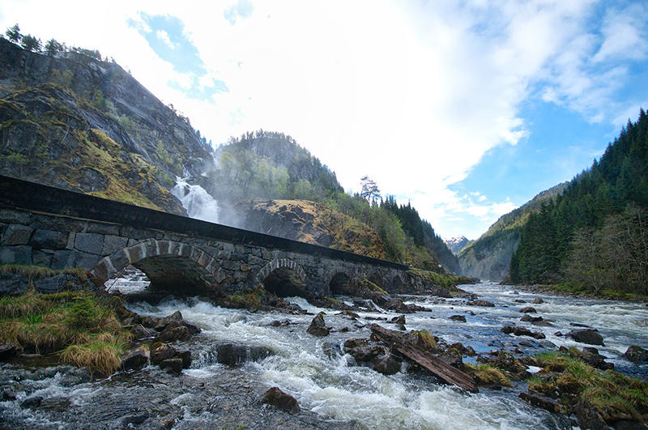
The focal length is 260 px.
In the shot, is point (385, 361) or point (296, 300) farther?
point (296, 300)

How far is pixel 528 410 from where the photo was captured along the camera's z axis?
4797 mm

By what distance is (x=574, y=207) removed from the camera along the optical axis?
6122 centimetres

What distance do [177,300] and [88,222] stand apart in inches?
210

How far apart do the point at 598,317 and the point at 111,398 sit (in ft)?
82.9

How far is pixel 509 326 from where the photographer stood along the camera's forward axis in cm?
1264

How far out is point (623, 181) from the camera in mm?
52688

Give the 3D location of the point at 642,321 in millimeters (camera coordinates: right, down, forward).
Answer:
(18550, 6222, 15234)

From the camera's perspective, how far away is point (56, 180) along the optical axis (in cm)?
3653

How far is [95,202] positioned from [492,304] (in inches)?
1180

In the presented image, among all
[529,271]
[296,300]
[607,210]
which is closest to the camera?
[296,300]

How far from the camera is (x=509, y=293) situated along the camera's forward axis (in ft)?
140

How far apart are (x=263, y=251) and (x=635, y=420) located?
1280 centimetres

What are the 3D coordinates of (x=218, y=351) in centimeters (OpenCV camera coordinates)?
(-246, 319, 610)

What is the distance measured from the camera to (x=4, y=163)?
3459cm

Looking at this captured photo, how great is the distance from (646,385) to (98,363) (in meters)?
11.1

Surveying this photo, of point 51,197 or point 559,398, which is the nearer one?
point 559,398

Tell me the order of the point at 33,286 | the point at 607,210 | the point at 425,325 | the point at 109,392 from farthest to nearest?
the point at 607,210 > the point at 425,325 > the point at 33,286 > the point at 109,392

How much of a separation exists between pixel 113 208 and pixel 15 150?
46.0m

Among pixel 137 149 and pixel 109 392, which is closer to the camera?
pixel 109 392

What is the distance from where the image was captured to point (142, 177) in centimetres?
5028

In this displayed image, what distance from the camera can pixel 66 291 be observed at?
652 cm

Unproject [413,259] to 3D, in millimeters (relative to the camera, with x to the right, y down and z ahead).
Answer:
(24875, 12381, 72750)
